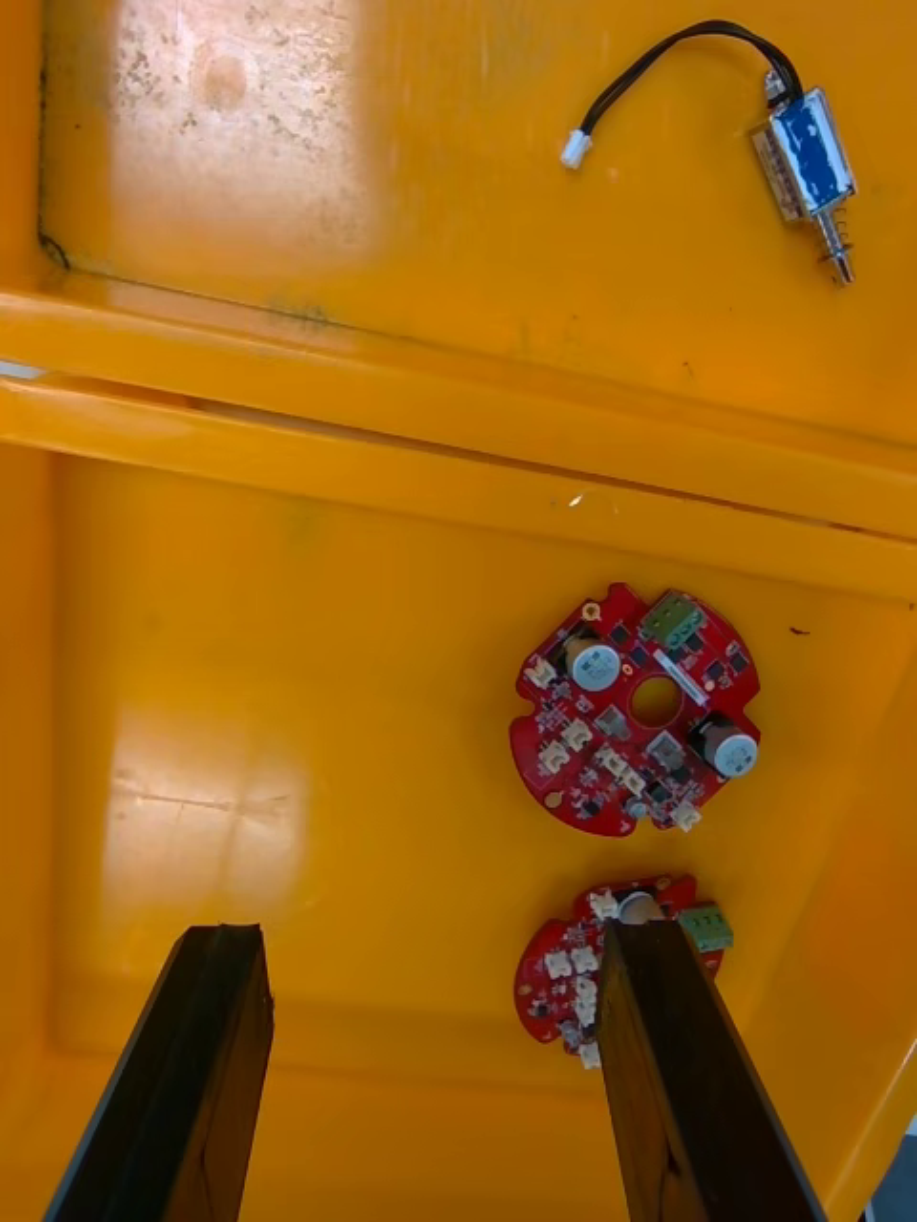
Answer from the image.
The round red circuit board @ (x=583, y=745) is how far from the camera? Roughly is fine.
10 in, roughly.
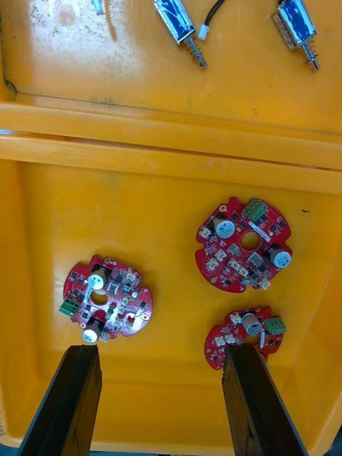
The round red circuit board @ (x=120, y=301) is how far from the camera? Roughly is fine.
11 in, roughly.
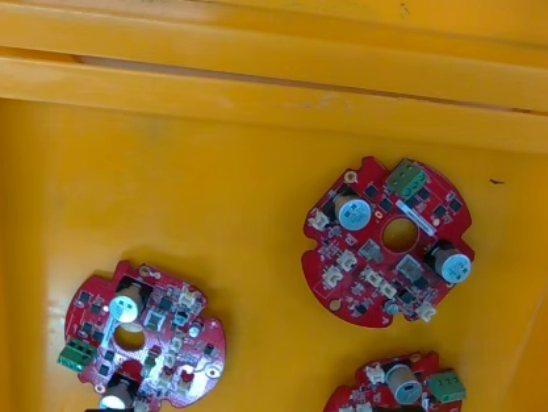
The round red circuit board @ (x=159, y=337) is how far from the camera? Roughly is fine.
11 in, roughly.
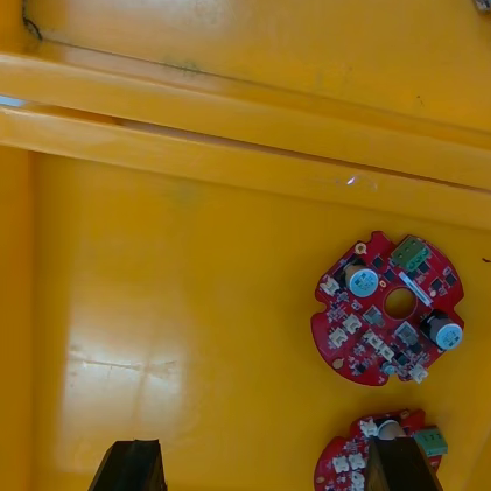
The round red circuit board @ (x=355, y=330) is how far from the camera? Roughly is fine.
10 in, roughly.
